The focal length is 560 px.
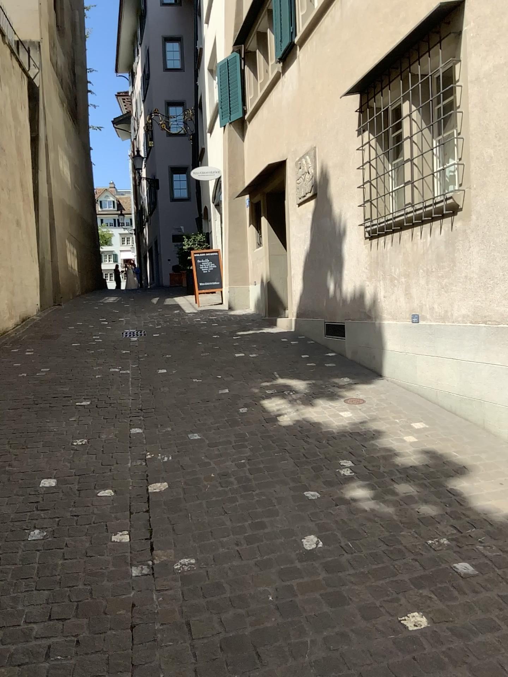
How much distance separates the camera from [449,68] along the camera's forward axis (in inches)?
175

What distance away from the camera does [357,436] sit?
4004mm

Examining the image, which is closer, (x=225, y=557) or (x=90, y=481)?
(x=225, y=557)

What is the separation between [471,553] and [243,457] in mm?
1596

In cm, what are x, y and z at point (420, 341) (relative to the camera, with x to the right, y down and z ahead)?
(142, 4, 484)

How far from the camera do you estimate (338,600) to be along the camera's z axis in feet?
7.47

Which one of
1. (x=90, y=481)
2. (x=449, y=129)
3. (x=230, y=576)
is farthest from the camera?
(x=449, y=129)

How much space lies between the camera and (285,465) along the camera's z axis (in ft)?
11.8

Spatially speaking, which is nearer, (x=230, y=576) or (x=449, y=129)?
(x=230, y=576)

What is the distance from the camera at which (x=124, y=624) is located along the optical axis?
220 cm

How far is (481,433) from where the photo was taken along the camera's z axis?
390cm

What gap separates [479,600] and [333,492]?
1074mm

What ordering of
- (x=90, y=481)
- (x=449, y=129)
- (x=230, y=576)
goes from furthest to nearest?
(x=449, y=129) → (x=90, y=481) → (x=230, y=576)

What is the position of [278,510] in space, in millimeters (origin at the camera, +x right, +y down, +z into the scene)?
(122, 933, 3029)

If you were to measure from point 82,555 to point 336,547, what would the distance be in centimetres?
119

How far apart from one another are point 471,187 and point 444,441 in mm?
1813

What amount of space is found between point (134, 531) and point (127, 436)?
1367 mm

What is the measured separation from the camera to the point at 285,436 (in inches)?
161

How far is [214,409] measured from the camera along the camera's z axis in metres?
4.75

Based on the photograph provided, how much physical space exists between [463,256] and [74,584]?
337 centimetres

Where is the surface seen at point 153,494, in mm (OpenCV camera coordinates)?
(-586, 912, 3258)

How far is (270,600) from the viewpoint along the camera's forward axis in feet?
7.55
